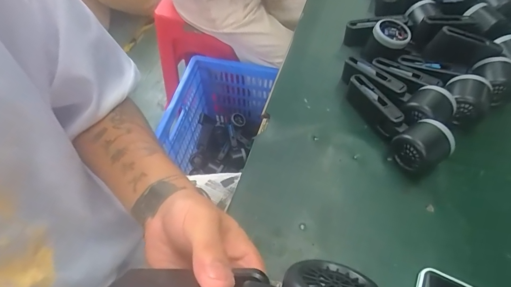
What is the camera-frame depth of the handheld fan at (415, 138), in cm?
42.2
